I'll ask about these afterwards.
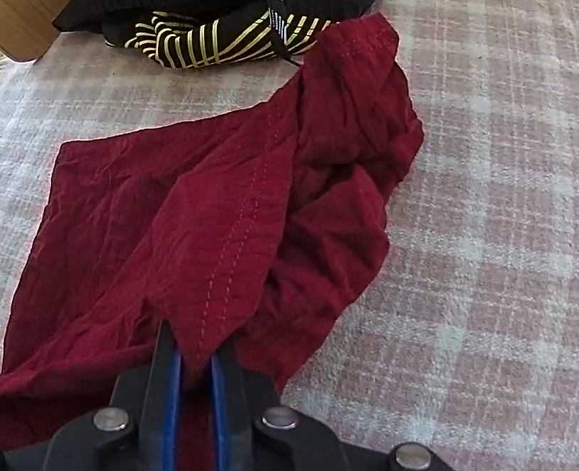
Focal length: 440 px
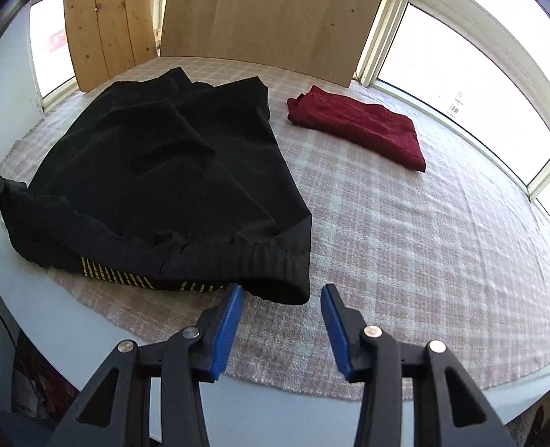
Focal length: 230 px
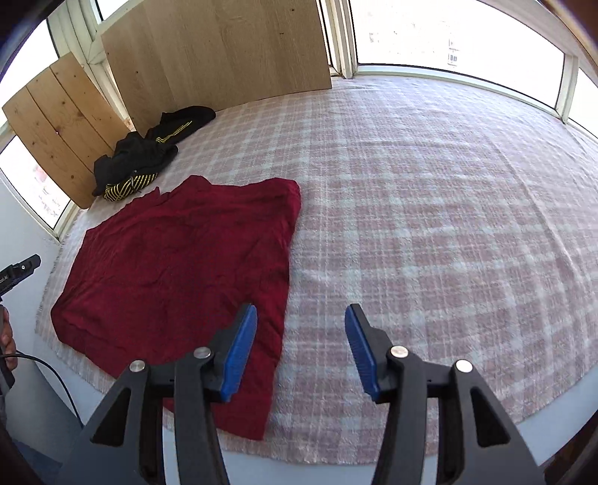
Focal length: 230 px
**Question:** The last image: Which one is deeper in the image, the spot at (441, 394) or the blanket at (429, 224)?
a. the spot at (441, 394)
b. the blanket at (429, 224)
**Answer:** b

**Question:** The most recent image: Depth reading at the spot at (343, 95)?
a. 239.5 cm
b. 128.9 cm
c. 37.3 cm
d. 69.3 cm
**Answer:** c

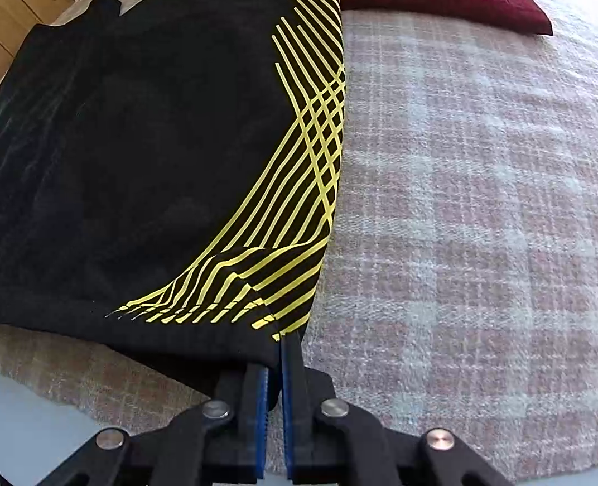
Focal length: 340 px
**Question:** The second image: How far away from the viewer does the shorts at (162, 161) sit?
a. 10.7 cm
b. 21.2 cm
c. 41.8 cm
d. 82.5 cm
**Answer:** b

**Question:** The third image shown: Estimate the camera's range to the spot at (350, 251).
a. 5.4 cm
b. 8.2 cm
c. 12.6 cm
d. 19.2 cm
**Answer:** d

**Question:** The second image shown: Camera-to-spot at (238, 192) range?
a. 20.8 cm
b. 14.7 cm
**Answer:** a

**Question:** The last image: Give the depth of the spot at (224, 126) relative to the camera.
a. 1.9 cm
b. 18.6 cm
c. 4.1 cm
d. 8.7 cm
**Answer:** b

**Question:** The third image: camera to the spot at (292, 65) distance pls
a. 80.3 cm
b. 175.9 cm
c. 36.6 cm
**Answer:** c

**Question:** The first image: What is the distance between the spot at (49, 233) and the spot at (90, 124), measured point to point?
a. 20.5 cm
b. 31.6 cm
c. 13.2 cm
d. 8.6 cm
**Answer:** d

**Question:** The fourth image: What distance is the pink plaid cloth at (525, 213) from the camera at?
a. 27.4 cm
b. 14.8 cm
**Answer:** b

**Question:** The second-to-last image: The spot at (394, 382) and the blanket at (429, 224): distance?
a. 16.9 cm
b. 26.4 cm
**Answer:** a

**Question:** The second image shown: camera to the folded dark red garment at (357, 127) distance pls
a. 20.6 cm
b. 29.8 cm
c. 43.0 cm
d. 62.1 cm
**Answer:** b

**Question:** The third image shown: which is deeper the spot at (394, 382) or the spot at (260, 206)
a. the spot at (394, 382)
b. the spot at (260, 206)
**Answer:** b

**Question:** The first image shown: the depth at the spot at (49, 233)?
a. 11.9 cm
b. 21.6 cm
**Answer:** b

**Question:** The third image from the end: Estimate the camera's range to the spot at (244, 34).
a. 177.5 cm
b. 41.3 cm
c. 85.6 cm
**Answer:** b

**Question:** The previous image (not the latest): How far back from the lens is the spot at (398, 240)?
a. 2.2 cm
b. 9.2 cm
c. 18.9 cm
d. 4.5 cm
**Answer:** c

